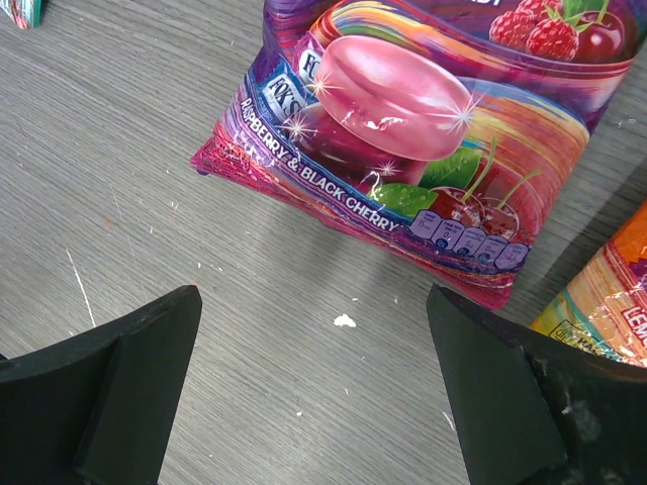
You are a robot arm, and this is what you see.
From the wrist camera, does the green packet show up left or right of the gripper?

left

Tell me the distance from the viewpoint to the green packet. In cm, please.

20.2

